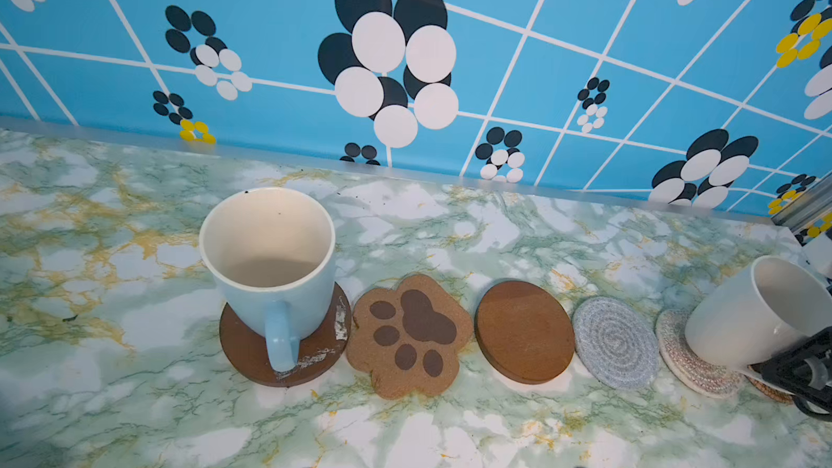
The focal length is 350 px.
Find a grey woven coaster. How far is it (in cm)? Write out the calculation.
Location: (616, 342)
Edges: (610, 298), (622, 389)
Size in pixels = √((622 - 610)² + (389 - 298)²) = 92 px
Actual size ≈ 10.3 cm
Distance from the camera = focal length · actual size / size in pixels = 350 · 10.3 / 92 = 39.2 cm
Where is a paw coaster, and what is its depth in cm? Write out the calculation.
Location: (413, 325)
Edges: (363, 294), (451, 382)
Size in pixels = √((451 - 363)² + (382 - 294)²) = 124 px
Actual size ≈ 12.2 cm
Distance from the camera = focal length · actual size / size in pixels = 350 · 12.2 / 124 = 34.4 cm
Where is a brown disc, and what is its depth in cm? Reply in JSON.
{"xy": [522, 321], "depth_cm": 38.3}
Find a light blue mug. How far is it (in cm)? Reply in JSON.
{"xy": [266, 237], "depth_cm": 28.1}
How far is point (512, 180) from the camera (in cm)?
54.6
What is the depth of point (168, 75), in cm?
38.6
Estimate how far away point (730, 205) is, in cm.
63.7
